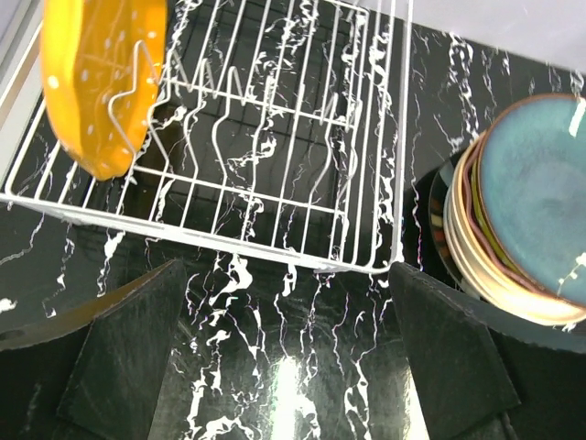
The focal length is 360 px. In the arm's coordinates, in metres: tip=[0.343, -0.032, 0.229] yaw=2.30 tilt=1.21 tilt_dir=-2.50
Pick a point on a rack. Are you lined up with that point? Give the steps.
Rack: at (271, 155)
Where the gripper would land if lowered straight down: (241, 313)
Error right in the image ≈ 0.023 m
Error up in the image ≈ 0.178 m
Image right, in the arm's axes = (cos(yaw), sin(yaw)) = (cos(2.30), sin(2.30)) = (-0.666, 0.746)
Image up, in the arm's axes = (-sin(yaw), cos(yaw)) = (-0.746, -0.666)
Move = error right × image right + error up × image up = 0.023 × (-0.666, 0.746) + 0.178 × (-0.746, -0.666) = (-0.148, -0.101) m
Target = tip + move = (0.343, -0.032) + (-0.148, -0.101) = (0.195, -0.133) m
Length of the move = √((-0.148)² + (-0.101)²) = 0.179 m
Lined up (within 0.02 m)? 0.179 ≥ 0.02, so no
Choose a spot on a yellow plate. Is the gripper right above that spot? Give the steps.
Yellow plate: at (90, 37)
Where the gripper would land if lowered straight down: (241, 313)
Error right in the image ≈ -0.117 m
Error up in the image ≈ 0.148 m
Image right, in the arm's axes = (cos(yaw), sin(yaw)) = (cos(2.30), sin(2.30)) = (-0.666, 0.746)
Image up, in the arm's axes = (-sin(yaw), cos(yaw)) = (-0.746, -0.666)
Move = error right × image right + error up × image up = -0.117 × (-0.666, 0.746) + 0.148 × (-0.746, -0.666) = (-0.032, -0.186) m
Target = tip + move = (0.343, -0.032) + (-0.032, -0.186) = (0.311, -0.218) m
Length of the move = √((-0.032)² + (-0.186)²) = 0.189 m
Lined up (within 0.02 m)? 0.189 ≥ 0.02, so no
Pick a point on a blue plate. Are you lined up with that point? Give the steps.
Blue plate: at (532, 169)
Where the gripper would land if lowered straight down: (241, 313)
Error right in the image ≈ 0.272 m
Error up in the image ≈ 0.139 m
Image right, in the arm's axes = (cos(yaw), sin(yaw)) = (cos(2.30), sin(2.30)) = (-0.666, 0.746)
Image up, in the arm's axes = (-sin(yaw), cos(yaw)) = (-0.746, -0.666)
Move = error right × image right + error up × image up = 0.272 × (-0.666, 0.746) + 0.139 × (-0.746, -0.666) = (-0.285, 0.110) m
Target = tip + move = (0.343, -0.032) + (-0.285, 0.110) = (0.058, 0.078) m
Length of the move = √((-0.285)² + 0.110²) = 0.305 m
Lined up (within 0.02 m)? 0.305 ≥ 0.02, so no
